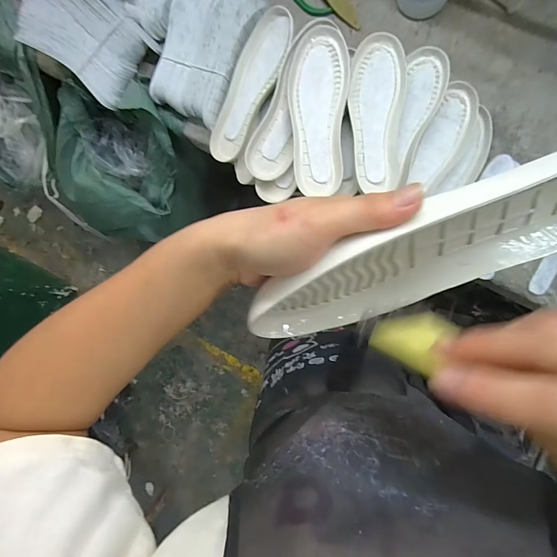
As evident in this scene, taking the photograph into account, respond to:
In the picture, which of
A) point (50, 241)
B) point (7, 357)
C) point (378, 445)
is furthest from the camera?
point (50, 241)

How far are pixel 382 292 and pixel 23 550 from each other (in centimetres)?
26.1

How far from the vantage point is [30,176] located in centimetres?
90.1

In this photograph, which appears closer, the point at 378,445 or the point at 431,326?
the point at 431,326

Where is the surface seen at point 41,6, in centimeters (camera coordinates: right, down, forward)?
(-43.0, -49.5, 60.3)

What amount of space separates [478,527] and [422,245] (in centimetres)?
17.5

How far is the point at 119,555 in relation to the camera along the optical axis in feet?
0.624

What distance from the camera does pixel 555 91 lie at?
1.872 ft

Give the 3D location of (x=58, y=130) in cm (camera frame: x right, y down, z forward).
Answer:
(-51.8, -34.9, 78.2)

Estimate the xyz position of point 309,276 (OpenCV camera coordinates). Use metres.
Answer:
(0.019, -0.001, 0.200)

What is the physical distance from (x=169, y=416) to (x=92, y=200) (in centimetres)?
97.7

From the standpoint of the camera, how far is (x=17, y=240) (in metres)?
1.501

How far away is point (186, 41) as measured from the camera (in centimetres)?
60.0

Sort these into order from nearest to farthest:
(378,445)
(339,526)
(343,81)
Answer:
1. (339,526)
2. (378,445)
3. (343,81)

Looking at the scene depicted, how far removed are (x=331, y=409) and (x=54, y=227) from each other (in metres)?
1.629

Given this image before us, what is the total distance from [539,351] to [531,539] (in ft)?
0.390

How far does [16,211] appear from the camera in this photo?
1.495 m

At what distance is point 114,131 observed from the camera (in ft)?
2.652

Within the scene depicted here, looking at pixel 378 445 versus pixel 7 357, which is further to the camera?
pixel 378 445

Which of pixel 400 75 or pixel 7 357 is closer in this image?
pixel 7 357

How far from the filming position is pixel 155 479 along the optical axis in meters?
1.433

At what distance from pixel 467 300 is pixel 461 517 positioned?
0.558 m

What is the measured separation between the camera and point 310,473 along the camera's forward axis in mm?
232
